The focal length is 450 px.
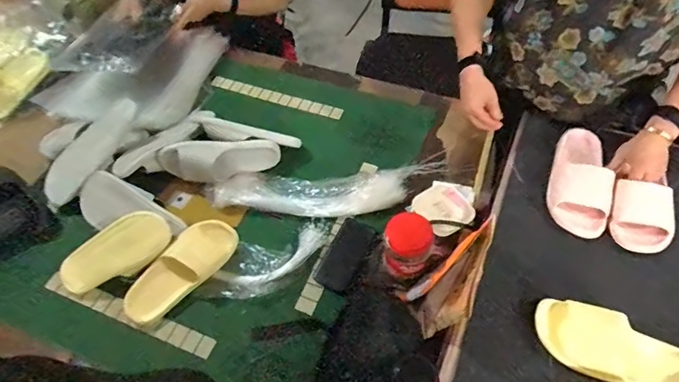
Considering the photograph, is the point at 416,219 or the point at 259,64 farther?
the point at 259,64

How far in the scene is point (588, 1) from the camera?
798mm

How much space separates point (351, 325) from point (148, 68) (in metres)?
0.729

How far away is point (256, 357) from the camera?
2.733ft

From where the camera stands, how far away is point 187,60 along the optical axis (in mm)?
1103

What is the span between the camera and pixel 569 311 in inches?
28.27

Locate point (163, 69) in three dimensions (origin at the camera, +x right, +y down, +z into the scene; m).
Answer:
(-0.413, -0.284, 1.061)

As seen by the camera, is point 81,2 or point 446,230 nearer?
point 446,230

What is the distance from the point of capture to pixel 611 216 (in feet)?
2.747

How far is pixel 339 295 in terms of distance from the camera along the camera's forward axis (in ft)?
2.929

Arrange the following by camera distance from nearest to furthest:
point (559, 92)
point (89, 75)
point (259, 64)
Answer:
point (559, 92) < point (89, 75) < point (259, 64)

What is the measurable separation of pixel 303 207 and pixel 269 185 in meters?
0.092

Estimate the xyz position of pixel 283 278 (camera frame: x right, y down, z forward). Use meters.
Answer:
(-0.113, 0.178, 0.914)

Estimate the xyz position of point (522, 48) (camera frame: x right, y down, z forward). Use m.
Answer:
(0.373, -0.291, 0.925)

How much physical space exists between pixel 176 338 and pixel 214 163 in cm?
36.5

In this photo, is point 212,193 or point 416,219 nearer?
point 416,219

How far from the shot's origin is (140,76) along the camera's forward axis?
1.035m

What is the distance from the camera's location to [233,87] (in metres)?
1.184

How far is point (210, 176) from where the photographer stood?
1015 mm

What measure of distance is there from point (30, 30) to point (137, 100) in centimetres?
31.6

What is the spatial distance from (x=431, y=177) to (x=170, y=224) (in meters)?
0.570

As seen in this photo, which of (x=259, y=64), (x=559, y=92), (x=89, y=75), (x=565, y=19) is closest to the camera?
(x=565, y=19)

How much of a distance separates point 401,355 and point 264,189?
17.74 inches
